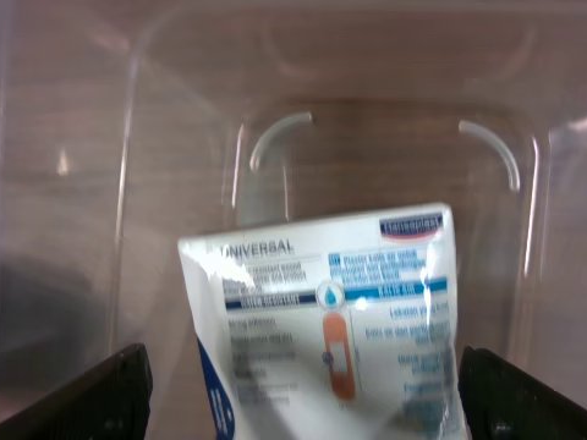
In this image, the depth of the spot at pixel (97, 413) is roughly seven centimetres.
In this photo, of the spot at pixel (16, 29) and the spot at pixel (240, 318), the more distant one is the spot at pixel (16, 29).
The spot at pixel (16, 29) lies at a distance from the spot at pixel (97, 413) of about eighteen centimetres.
